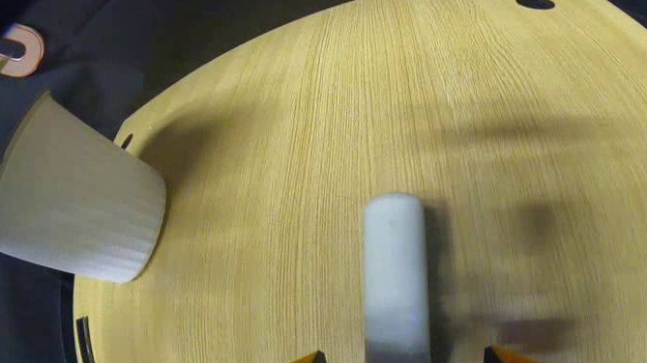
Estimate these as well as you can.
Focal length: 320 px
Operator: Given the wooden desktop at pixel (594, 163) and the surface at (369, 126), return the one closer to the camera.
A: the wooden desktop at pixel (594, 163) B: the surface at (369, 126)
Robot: A: the wooden desktop at pixel (594, 163)
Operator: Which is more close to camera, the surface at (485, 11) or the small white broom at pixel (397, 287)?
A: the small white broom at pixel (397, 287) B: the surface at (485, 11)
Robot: A: the small white broom at pixel (397, 287)
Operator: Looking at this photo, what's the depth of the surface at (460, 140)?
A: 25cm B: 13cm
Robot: A: 25cm
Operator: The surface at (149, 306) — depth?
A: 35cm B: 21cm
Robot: A: 35cm
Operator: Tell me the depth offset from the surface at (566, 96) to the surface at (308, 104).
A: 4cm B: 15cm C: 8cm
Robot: B: 15cm
